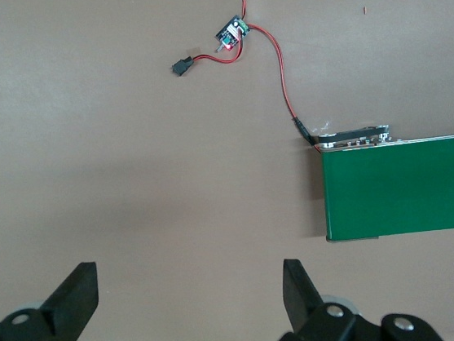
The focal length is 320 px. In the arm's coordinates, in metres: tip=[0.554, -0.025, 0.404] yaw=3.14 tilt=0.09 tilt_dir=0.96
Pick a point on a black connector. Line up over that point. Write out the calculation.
Black connector: at (181, 65)
Where the gripper would land: (217, 146)
Offset right in the picture: about -0.059 m
Offset up in the picture: about 0.143 m
Picture right, in the arm's axes = (cos(yaw), sin(yaw)) = (cos(3.14), sin(3.14)) = (-1.000, 0.002)
Picture up, in the arm's axes = (-sin(yaw), cos(yaw)) = (-0.002, -1.000)
Move = offset right * picture right + offset up * picture up = -0.059 * (-1.000, 0.002) + 0.143 * (-0.002, -1.000) = (0.059, -0.143) m
New position = tip + move = (0.554, -0.025) + (0.059, -0.143) = (0.613, -0.168) m
Length of the move = sqrt(0.059^2 + (-0.143)^2) = 0.155 m
Lined up before the move (within 0.02 m)? 0.155 >= 0.02, so no
